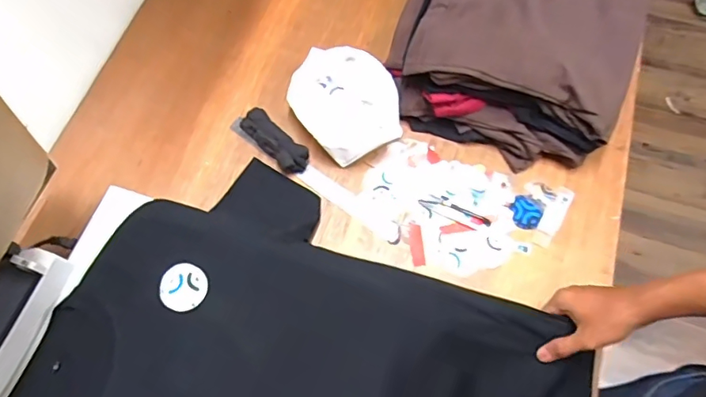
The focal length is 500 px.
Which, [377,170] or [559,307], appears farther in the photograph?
[377,170]

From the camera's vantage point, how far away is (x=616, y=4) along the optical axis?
35.23 inches

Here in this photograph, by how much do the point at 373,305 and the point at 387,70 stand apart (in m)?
0.38

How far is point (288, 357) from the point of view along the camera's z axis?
63.8cm

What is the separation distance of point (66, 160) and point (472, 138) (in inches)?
26.43

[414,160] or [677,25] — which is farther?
[677,25]

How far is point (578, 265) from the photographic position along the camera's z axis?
2.400 feet

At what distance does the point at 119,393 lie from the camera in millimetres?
581

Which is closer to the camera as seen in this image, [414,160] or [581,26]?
[414,160]

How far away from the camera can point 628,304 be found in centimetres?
54.5

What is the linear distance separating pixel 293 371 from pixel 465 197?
0.36 meters

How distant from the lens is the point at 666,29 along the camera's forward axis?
1.88 meters

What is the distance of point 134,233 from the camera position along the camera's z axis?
0.65 m

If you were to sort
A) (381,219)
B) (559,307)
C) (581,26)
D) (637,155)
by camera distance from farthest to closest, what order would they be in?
(637,155), (581,26), (381,219), (559,307)

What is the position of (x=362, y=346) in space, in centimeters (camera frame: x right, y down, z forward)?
(1.2, 19.2, 64.7)

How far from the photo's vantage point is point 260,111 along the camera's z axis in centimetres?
80.5

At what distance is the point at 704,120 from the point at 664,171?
0.915 ft

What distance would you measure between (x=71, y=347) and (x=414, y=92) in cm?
57.8

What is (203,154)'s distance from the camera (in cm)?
82.3

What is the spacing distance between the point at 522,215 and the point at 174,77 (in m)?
0.64

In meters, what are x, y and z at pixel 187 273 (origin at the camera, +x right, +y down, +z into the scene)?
(-0.207, 0.094, 0.625)

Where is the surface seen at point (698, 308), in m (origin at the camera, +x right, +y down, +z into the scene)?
(0.351, 0.112, 0.508)

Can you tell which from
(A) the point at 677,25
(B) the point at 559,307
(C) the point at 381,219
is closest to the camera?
(B) the point at 559,307
